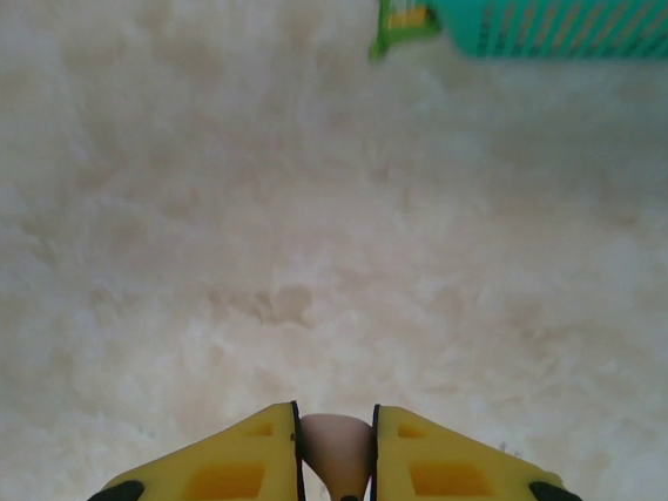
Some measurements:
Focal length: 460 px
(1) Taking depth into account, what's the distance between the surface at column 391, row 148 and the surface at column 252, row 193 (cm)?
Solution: They're about 10.3 cm apart.
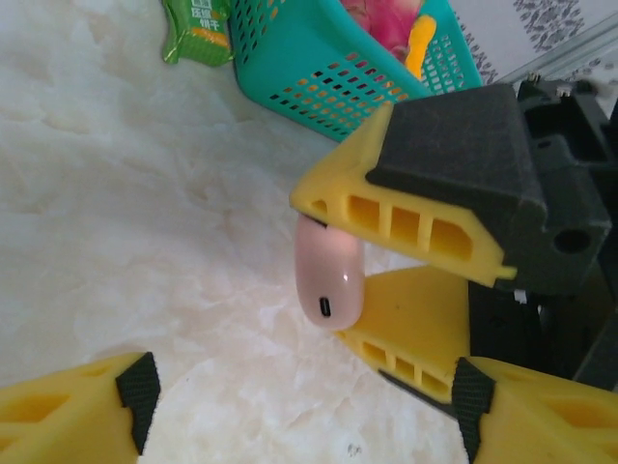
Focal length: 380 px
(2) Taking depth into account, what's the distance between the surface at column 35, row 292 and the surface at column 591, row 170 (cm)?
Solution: They're about 18.1 cm apart.
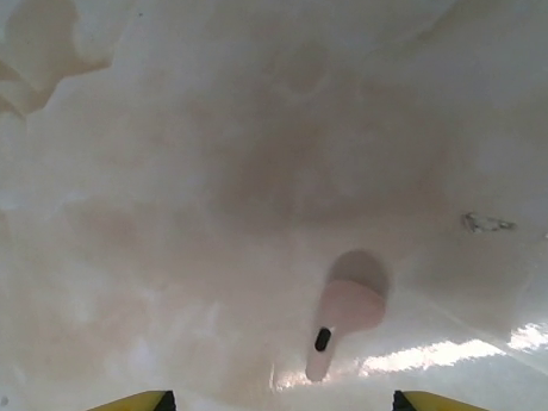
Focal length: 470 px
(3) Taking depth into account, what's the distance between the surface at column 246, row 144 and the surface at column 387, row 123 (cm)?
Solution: They're about 3.6 cm apart.
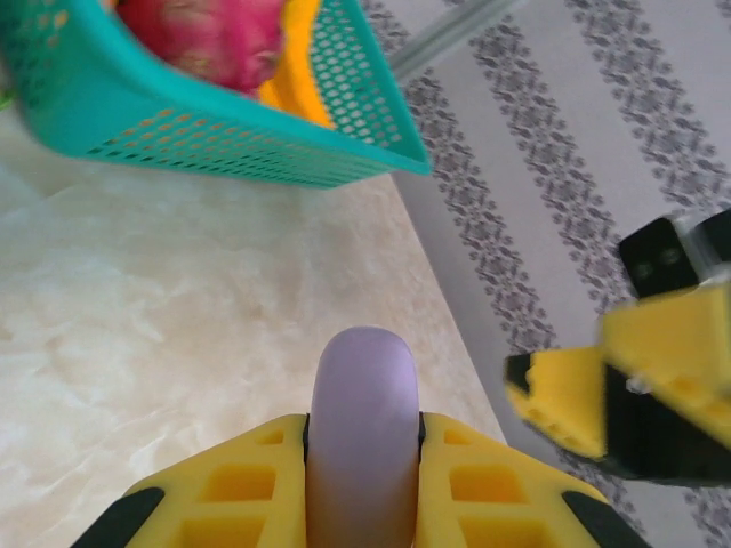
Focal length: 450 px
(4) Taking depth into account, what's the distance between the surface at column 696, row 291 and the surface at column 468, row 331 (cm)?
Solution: They're about 57.9 cm apart.
